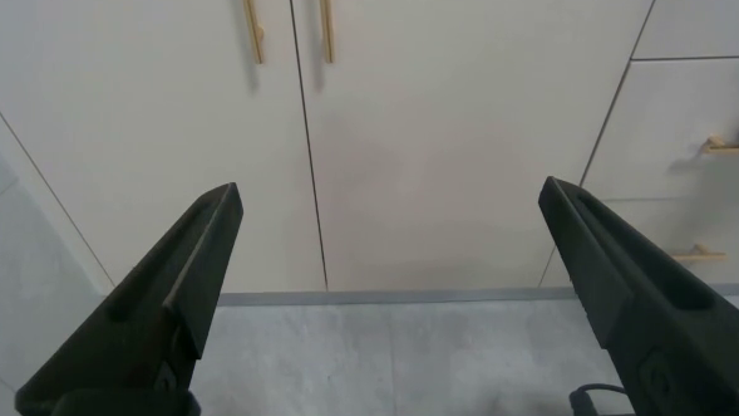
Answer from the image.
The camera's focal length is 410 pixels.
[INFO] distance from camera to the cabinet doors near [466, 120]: 541 millimetres
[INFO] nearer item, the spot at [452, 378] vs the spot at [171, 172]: the spot at [171, 172]
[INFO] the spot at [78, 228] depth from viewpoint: 637 millimetres
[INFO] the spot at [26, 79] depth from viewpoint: 484 millimetres
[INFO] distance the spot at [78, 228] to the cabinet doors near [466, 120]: 616 millimetres
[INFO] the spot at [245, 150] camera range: 556 millimetres
